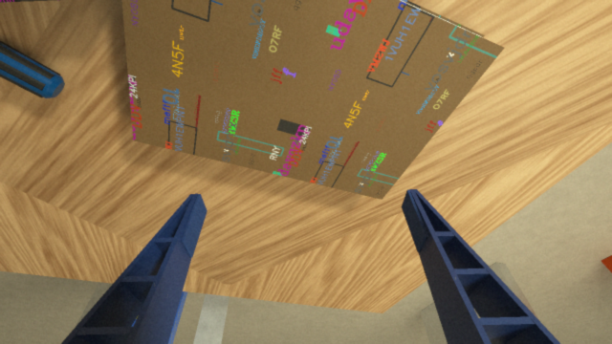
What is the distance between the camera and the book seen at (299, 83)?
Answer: 0.196 m
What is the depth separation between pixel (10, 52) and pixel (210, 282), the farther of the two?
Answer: 0.267 m
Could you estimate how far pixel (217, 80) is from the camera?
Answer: 0.193 m
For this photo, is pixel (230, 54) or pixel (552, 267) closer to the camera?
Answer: pixel (230, 54)
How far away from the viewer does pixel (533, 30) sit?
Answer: 0.202 m
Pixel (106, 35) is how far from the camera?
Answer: 0.197 m
